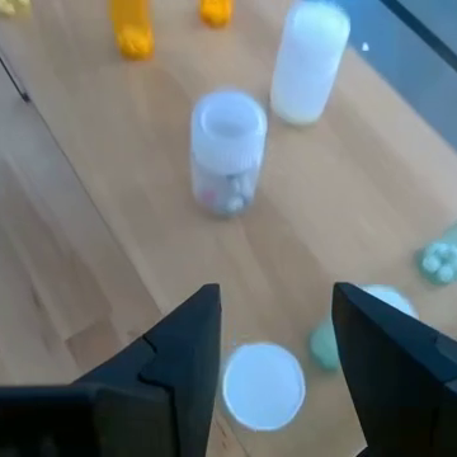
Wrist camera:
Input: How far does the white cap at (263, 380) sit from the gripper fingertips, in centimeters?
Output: Estimated at 3.5cm.
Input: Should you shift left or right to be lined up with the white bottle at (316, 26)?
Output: Right, I think.
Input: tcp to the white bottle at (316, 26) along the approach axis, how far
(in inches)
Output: About 4.9in, forward only.
